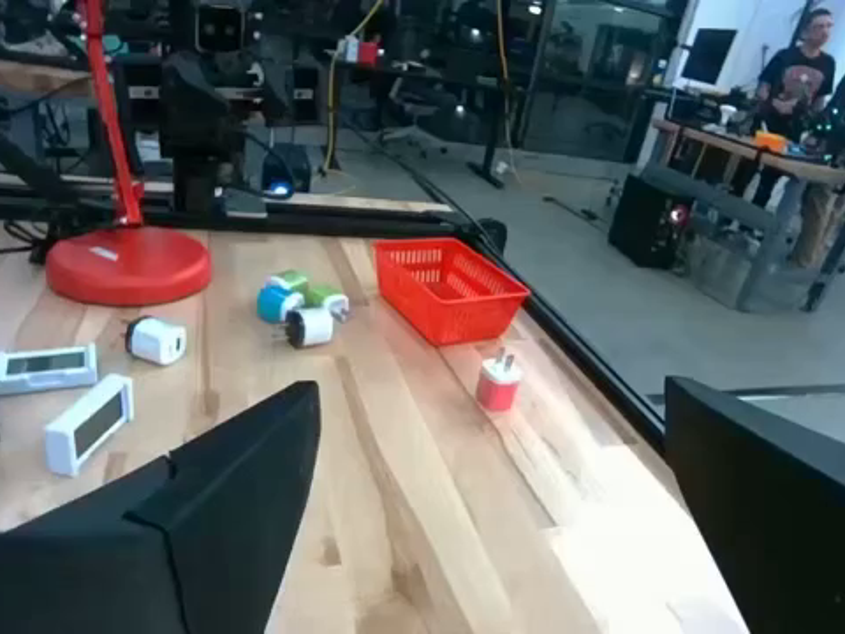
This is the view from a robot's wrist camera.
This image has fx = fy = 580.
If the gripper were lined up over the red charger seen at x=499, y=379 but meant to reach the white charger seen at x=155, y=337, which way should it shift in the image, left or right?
left
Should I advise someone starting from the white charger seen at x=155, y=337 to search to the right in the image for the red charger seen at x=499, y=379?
yes
